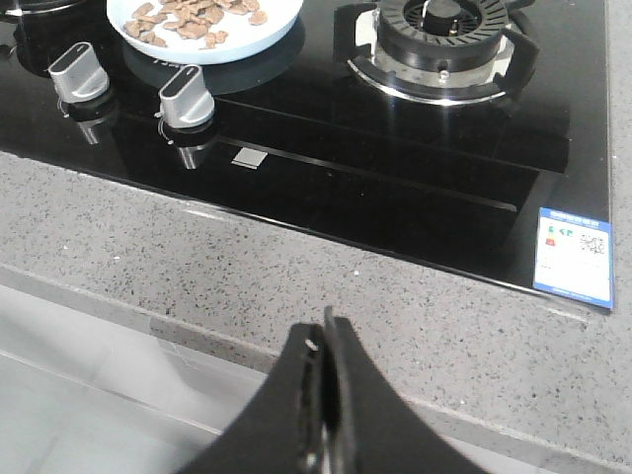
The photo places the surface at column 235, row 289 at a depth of 309 millimeters.
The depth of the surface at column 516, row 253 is 315 millimeters.
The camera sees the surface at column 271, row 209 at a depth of 341 millimeters.
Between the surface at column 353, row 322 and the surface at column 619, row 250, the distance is 186 millimeters.
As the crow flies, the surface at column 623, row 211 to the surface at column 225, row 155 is 289 millimeters.
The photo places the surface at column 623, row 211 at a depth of 343 millimeters.
